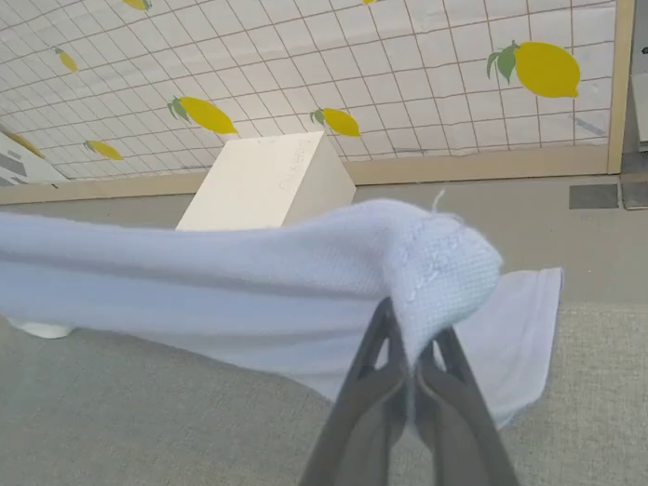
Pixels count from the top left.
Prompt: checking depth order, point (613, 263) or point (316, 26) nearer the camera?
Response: Point (613, 263).

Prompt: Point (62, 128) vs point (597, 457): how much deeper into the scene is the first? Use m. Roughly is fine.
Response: Around 0.93 meters.

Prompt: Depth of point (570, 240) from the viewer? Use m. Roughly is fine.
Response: Around 0.63 meters.

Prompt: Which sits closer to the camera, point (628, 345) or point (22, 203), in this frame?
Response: Point (628, 345).

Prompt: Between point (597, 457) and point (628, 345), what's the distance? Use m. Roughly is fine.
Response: Around 0.06 meters.

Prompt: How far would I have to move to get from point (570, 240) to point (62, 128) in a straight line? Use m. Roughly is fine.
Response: Around 1.07 meters.

